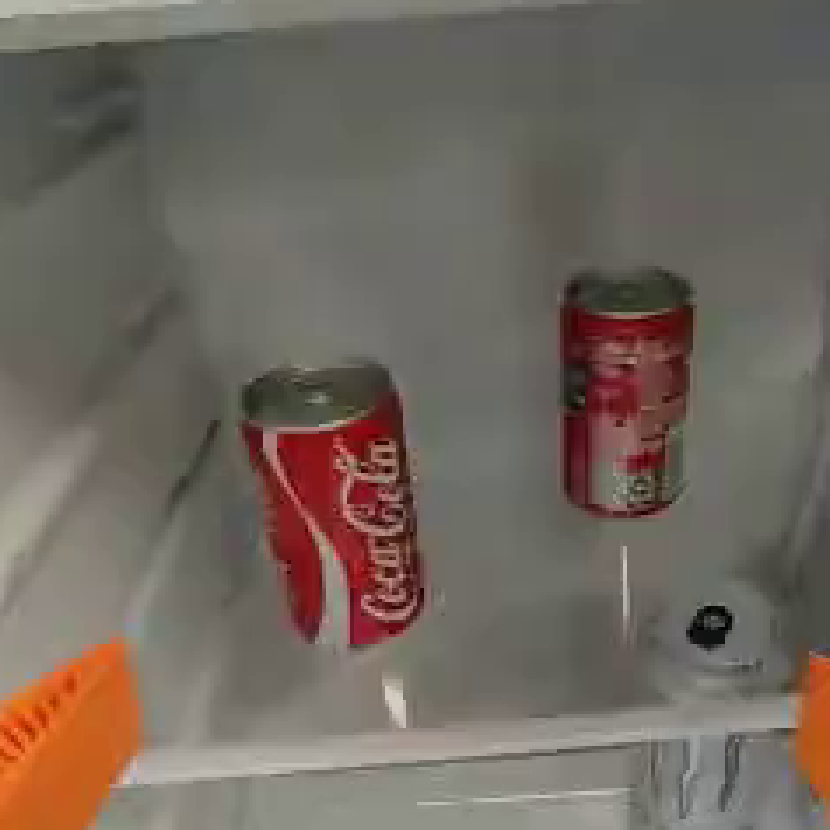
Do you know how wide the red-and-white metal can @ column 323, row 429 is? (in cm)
5.4 cm

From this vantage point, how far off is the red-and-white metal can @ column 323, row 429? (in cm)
28.4 cm

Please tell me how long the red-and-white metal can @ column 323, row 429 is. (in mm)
111 mm

